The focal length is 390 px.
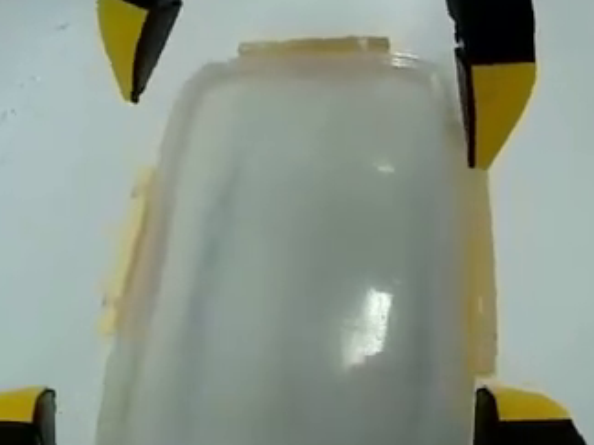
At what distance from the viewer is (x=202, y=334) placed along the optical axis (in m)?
0.18

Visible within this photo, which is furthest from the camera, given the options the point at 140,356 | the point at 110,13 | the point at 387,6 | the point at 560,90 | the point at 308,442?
the point at 387,6

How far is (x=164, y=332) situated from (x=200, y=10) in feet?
0.85

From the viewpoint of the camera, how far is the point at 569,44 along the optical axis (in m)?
0.22

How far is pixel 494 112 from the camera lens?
11.1 cm

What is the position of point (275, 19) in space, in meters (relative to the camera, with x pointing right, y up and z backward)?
(-0.015, 0.153, -0.265)

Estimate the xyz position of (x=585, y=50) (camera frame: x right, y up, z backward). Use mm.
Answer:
(224, 129, -214)

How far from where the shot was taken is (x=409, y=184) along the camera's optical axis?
194 millimetres

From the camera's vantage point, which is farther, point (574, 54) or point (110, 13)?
point (574, 54)

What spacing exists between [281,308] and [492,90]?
126mm

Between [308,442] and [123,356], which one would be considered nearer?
[308,442]

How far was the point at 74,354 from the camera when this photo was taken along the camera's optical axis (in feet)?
0.60

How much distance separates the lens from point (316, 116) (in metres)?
0.22

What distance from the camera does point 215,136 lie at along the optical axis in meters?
0.23

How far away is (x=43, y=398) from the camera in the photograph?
3.26 inches

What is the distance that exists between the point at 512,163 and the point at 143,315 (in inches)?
8.38

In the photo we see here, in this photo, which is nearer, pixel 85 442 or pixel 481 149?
pixel 481 149

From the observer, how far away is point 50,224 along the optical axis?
0.729 feet

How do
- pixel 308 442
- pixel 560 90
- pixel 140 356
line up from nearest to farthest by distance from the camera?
pixel 308 442 < pixel 140 356 < pixel 560 90

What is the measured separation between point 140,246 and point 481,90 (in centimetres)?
18.2

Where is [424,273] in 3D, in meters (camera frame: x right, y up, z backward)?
(0.060, -0.024, -0.174)

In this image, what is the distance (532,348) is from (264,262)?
13.7 cm

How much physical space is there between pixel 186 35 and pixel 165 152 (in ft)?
0.38
